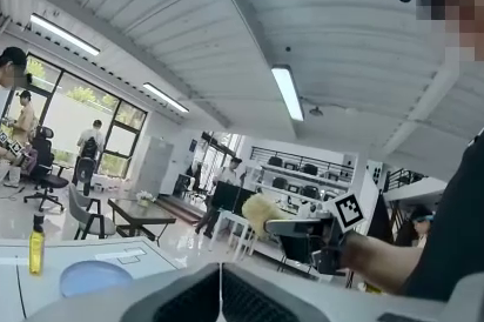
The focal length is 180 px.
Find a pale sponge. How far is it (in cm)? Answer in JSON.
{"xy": [260, 213], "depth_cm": 34.1}
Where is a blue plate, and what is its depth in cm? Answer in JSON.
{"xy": [93, 277], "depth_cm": 50.1}
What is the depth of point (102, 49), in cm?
257.4
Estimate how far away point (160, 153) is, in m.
4.837
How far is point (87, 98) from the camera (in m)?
3.506
